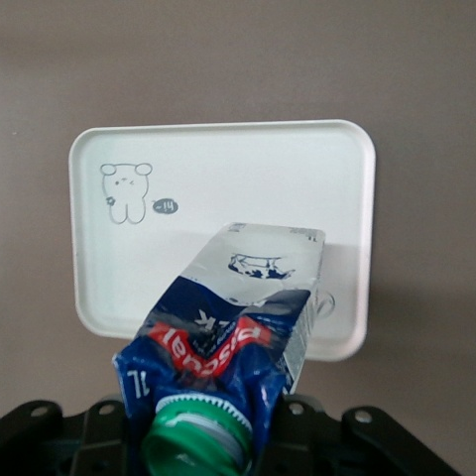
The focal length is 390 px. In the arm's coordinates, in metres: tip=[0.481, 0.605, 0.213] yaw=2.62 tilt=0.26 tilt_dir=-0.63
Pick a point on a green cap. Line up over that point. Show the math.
Green cap: pixel (198, 440)
Going straight down, the gripper lands at: (291, 281)
Error right in the image ≈ 0.012 m, ignoring height (the point only appears left of the landing spot because of the viewpoint)
Error up in the image ≈ 0.011 m, ignoring height (the point only appears below the landing spot because of the viewpoint)
Image right, in the arm's axes = (cos(yaw), sin(yaw)) = (cos(2.62), sin(2.62)) = (-0.867, 0.498)
Image up, in the arm's axes = (-sin(yaw), cos(yaw)) = (-0.498, -0.867)
Move = error right × image right + error up × image up = 0.012 × (-0.867, 0.498) + 0.011 × (-0.498, -0.867) = (-0.016, -0.004) m
Goal = tip + move = (0.481, 0.605) + (-0.016, -0.004) = (0.465, 0.601) m
Distance to move = √((-0.016)² + (-0.004)²) = 0.016 m
Lined up to begin with (within 0.02 m)? 0.016 < 0.02, so yes
